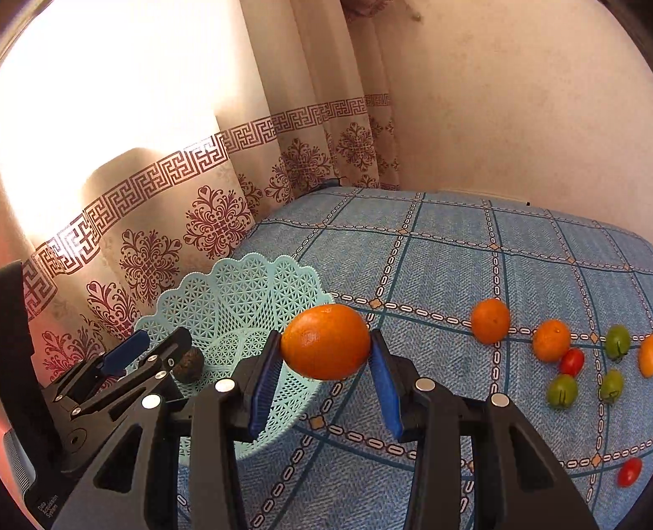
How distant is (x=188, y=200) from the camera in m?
0.35

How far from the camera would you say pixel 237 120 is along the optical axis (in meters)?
0.39

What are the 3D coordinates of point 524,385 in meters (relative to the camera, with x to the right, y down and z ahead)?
(0.165, 0.098, 0.148)

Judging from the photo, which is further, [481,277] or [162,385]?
[481,277]

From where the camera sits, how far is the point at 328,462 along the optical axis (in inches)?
5.58

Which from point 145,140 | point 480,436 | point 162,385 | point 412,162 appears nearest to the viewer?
point 480,436

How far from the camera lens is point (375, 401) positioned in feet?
0.57

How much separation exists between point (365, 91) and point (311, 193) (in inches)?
23.99

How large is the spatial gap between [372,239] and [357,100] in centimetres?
48.1

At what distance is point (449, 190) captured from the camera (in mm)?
963

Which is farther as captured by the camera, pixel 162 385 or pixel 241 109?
pixel 241 109

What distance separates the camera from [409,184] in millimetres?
1047

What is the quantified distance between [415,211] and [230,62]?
41.4 cm

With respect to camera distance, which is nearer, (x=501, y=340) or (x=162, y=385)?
(x=162, y=385)

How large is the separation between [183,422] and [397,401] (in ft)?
0.22

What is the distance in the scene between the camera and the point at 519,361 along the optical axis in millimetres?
166

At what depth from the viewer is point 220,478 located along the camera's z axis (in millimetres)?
38

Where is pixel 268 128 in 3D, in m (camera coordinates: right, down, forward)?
(-0.105, -0.252, 0.415)

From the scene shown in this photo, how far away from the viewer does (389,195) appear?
455 millimetres

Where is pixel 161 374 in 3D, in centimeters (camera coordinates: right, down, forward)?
(-8.3, 5.4, 10.1)

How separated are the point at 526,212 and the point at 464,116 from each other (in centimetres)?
65.2

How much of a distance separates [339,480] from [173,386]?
125 mm

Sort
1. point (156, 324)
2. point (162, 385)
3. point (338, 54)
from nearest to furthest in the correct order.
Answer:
1. point (162, 385)
2. point (156, 324)
3. point (338, 54)
